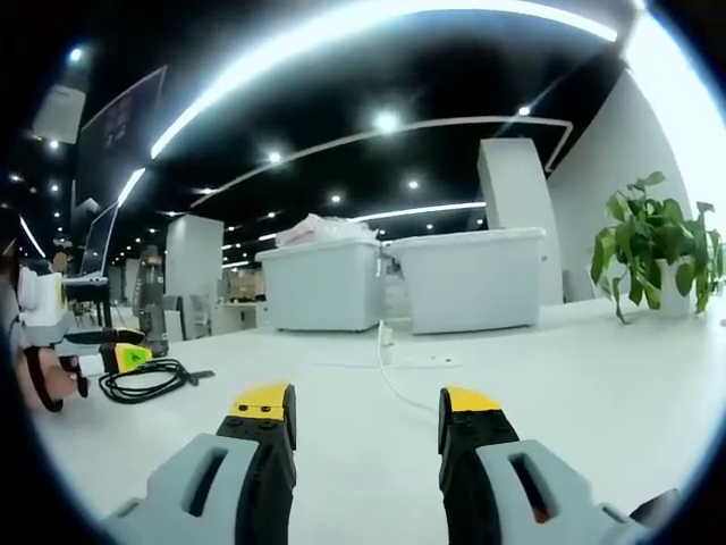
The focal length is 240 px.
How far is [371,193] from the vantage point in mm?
4611

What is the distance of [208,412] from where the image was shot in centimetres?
18.5

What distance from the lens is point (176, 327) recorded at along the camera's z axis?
5.429 ft

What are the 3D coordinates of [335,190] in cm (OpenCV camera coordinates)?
(-75.0, -159.7, 440.2)

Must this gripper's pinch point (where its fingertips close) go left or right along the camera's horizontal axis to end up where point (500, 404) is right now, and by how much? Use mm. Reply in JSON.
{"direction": "right", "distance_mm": 118}

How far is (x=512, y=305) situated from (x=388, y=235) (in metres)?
4.974

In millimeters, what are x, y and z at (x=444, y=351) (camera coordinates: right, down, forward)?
(133, 149, 425)

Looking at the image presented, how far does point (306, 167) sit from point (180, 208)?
3.016 metres

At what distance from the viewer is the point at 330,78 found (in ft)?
6.139

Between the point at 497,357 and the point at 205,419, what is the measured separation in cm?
41.8

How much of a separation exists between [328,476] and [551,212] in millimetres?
3116

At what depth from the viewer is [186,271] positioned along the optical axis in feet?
12.540

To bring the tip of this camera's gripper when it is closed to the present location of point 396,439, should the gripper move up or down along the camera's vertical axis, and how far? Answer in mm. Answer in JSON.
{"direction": "down", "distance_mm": 85}

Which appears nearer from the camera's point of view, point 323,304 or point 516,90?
point 323,304

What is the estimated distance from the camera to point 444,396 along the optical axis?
3.73 inches

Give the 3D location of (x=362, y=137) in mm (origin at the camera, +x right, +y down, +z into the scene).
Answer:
(-145, -1669, 2636)

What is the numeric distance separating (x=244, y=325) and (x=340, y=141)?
3.106m

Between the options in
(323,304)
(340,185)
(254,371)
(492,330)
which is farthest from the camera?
(340,185)

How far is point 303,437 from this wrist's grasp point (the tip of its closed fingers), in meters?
0.124

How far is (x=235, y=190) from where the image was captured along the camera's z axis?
12.720 ft

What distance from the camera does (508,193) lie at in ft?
7.845

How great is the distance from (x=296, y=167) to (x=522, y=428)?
4140 millimetres

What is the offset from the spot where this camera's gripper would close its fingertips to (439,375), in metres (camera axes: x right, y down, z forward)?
(0.081, 0.090, 0.182)

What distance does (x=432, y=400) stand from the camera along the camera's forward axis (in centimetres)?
23.5

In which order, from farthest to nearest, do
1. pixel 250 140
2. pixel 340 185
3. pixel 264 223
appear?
pixel 264 223, pixel 340 185, pixel 250 140

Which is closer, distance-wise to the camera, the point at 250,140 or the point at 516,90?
the point at 516,90

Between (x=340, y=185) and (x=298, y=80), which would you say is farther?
(x=340, y=185)
